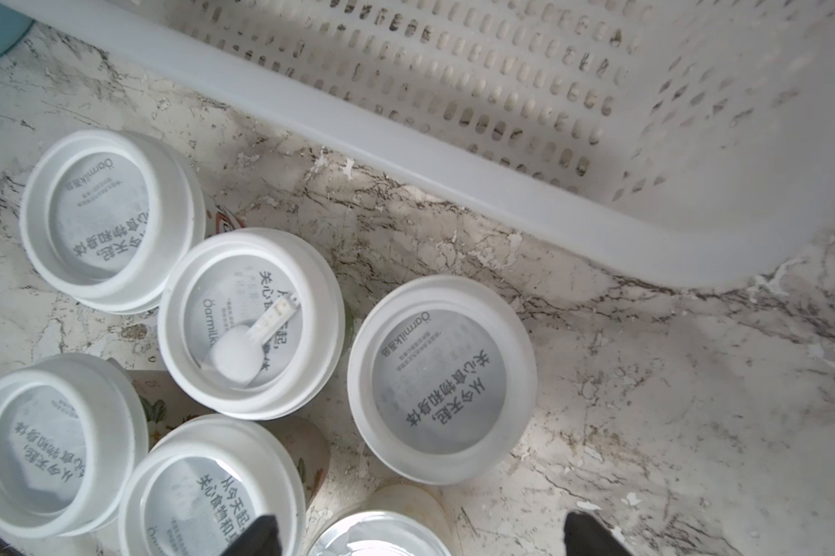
Horizontal move in the image needed to bring the white perforated basket near (x=618, y=130) to the small white spoon near (x=238, y=356): left.
Gripper direction (vertical, image) to get closer to the white perforated basket near (x=618, y=130): up.
Toward the white perforated basket near (x=618, y=130), the small white spoon near (x=238, y=356) must move in the image in this vertical direction: up.
